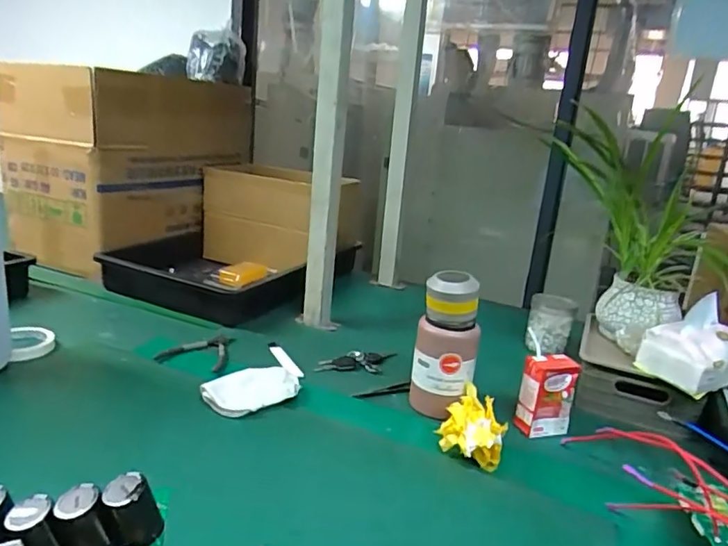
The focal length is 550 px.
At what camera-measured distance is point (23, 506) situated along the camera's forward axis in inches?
17.14

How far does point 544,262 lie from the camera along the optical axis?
1221 mm

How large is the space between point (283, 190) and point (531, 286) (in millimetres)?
612

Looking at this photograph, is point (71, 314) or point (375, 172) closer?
point (71, 314)

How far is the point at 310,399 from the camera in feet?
2.618

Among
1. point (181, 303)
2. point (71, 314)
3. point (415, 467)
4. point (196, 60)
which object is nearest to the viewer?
point (415, 467)

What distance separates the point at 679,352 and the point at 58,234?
115.9cm

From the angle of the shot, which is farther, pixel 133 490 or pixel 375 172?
pixel 375 172

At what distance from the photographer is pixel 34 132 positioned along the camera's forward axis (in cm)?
108.8

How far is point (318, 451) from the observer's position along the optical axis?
2.243 ft

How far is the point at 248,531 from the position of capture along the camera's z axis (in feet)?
1.768

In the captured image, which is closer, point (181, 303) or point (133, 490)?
point (133, 490)

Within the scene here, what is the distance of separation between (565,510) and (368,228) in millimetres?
876

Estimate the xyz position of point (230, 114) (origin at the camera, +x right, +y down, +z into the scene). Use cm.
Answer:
(-32.0, -38.0, 131.0)

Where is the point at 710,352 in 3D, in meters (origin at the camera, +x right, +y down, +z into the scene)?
(0.470, 0.108, 0.744)

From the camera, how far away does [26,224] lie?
116.3cm

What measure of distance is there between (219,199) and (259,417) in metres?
0.680

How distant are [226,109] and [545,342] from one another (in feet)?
2.937

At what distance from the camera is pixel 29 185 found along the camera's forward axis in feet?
3.699

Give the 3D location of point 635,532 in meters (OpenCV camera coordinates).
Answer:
(0.294, 0.281, 0.593)

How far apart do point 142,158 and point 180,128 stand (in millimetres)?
116

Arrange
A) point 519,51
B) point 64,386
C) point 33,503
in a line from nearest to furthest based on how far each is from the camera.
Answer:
point 33,503
point 64,386
point 519,51

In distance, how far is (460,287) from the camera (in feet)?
2.439
